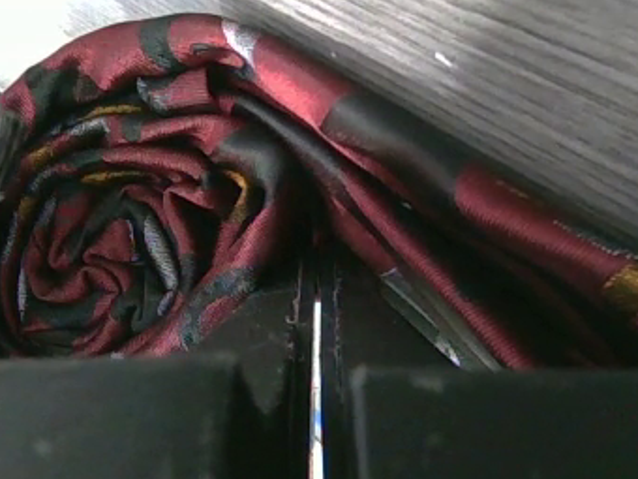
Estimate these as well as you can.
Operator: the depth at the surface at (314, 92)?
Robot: 10.2 centimeters
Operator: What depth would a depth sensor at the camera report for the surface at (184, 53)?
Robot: 11.8 centimeters
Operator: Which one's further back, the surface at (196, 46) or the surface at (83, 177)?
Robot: the surface at (83, 177)
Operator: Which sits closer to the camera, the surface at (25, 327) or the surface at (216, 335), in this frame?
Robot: the surface at (216, 335)
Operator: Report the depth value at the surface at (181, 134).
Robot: 13.0 centimeters
